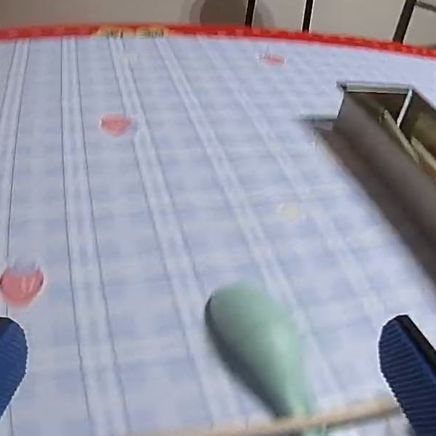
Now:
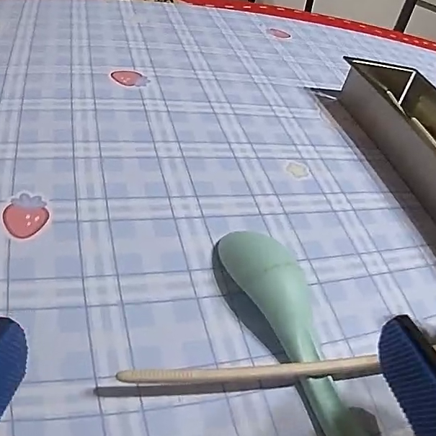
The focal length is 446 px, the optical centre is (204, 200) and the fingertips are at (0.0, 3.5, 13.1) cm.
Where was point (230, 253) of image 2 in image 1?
[222, 312]
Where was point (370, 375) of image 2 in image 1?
[366, 424]
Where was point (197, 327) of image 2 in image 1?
[191, 387]
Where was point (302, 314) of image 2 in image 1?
[294, 372]
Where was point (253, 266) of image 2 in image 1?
[245, 324]
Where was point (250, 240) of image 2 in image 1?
[242, 296]
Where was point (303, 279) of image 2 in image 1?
[296, 332]
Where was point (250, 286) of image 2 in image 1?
[242, 345]
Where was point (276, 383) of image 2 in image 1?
out of view
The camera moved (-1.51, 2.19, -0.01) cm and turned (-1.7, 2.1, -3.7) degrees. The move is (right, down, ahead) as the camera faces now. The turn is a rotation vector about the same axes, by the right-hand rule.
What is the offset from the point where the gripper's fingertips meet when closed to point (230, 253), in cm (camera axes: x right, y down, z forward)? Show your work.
In image 1: (222, 312)
Lens distortion: small
Without the rotation = (222, 312) rotated by (1.7, -2.1, 3.7) degrees = (199, 298)
Shift in y = 298 - 253 = 45 px
Pixels from centre = 298 - 200 = 98 px
Depth = (focal length * move down - pixels from centre * move ahead) / shift = (446 * 2.19 - 98 * (-0.01)) / 45 = (976.74 - (-0.98)) / 45 = 977.72 / 45 = 21.7 cm
Right of the camera = (x - centre x) * depth / focal length = (230 - 204) * 21.7 / 446 = 1.3 cm
Down from the camera = (y - centre y) * depth / focal length = (253 - 200) * 21.7 / 446 = 2.6 cm
From the fingertips = (right, down, depth) - fingertips = (1.3, 2.6, 21.7) - (0.0, 3.5, 13.1) = (1.3, -0.9, 8.6) cm
Between the fingers? no
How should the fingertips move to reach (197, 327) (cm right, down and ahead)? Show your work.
In image 1: (191, 387)
Lens distortion: too large to triangulate
Depth by eye ~ 19.1 cm
Right of the camera ~ -0.3 cm
Down from the camera ~ 5.6 cm
From the fingertips = (right, down, depth) - fingertips = (-0.3, 5.6, 19.1) - (0.0, 3.5, 13.1) = (-0.3, 2.1, 6.0) cm
Between the fingers? no
